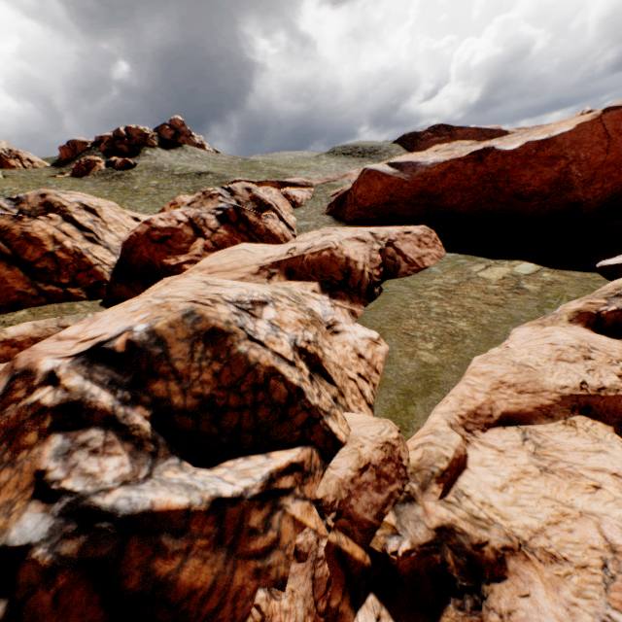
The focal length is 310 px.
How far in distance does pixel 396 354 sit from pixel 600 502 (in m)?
8.94

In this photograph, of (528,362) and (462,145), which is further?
(462,145)

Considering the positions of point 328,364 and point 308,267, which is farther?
point 308,267

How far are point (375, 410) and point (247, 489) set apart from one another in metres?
7.46

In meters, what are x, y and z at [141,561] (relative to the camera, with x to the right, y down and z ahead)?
(-2.73, 4.03, 5.01)

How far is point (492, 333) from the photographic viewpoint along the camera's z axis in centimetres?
1667

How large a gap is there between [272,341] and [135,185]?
5815cm

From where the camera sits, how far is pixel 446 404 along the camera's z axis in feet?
36.0

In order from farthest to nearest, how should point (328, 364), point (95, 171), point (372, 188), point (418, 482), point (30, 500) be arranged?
point (95, 171)
point (372, 188)
point (328, 364)
point (418, 482)
point (30, 500)

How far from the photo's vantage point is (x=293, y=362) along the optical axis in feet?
29.7

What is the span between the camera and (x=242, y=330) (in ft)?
28.4

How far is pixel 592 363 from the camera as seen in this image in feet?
37.3

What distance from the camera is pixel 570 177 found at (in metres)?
26.8

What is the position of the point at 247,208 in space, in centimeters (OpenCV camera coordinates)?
(-581, -935, 2838)

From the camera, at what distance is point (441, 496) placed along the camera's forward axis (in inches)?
326

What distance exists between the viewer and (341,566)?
23.2ft

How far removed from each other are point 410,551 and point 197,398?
239 inches

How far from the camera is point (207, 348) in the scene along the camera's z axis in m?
8.02

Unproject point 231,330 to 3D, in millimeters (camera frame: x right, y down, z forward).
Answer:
(-2153, 542, 8453)

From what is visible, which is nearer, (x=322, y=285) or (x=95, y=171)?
(x=322, y=285)

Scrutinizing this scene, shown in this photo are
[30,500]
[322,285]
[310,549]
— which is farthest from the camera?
[322,285]

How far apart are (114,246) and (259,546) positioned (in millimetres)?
27183

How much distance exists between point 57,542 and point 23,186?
69.6 metres
